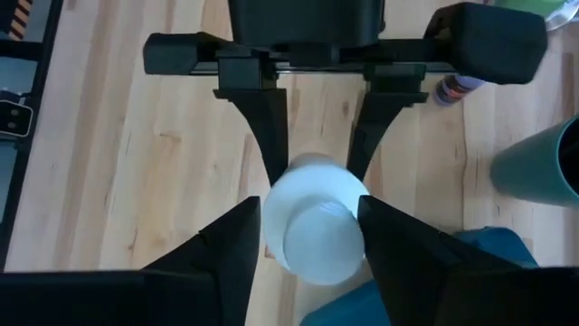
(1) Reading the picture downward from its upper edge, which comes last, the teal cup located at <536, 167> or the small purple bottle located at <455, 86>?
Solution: The teal cup.
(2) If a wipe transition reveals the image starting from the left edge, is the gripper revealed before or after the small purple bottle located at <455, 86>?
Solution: Before.
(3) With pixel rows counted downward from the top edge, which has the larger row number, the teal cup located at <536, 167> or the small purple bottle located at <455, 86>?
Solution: The teal cup.
